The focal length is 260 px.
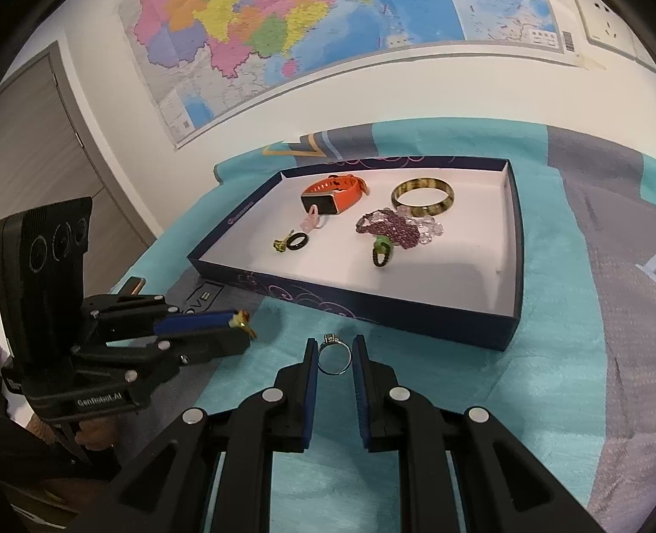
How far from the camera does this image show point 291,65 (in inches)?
13.23

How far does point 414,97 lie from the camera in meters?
0.294

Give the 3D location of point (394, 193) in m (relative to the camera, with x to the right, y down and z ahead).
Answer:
(0.065, -0.073, 0.243)

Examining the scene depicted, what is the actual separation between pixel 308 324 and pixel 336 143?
327 mm

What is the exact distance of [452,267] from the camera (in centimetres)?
16.6

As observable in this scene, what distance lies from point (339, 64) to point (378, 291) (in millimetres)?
349

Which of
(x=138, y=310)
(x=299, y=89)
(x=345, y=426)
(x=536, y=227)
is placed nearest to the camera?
(x=345, y=426)

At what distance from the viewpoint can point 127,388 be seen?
80mm

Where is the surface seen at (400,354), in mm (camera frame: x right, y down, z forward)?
(41, 49, 137)

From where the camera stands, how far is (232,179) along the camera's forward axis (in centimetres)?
56.9

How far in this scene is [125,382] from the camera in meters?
0.081

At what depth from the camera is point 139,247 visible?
116.1 cm

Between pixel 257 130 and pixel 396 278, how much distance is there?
46.0 centimetres

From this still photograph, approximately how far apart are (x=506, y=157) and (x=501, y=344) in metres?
0.277

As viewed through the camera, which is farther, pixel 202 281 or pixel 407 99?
pixel 407 99

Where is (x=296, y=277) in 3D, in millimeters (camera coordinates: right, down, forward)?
(-27, 9, 217)

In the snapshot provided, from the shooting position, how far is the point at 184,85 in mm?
448

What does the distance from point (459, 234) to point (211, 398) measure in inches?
8.90

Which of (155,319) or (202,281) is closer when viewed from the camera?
(155,319)

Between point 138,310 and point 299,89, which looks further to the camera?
point 299,89

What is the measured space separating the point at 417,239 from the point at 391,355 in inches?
3.60

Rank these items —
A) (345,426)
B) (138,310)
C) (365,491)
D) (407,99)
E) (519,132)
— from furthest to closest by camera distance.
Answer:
1. (407,99)
2. (519,132)
3. (138,310)
4. (345,426)
5. (365,491)

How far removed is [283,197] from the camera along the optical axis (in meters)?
0.334
